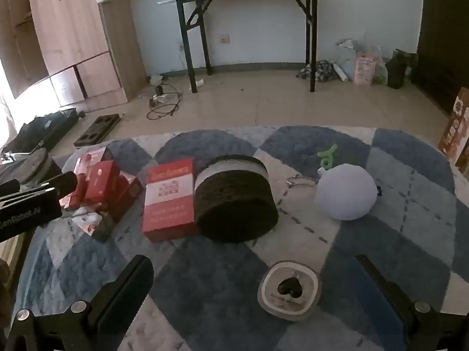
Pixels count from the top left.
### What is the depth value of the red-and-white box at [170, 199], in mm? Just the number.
249

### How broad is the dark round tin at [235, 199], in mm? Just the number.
68

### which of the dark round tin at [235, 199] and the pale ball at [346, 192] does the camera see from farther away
pale ball

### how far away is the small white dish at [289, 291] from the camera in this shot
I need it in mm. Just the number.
173

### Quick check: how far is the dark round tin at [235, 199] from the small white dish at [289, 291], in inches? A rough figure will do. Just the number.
3

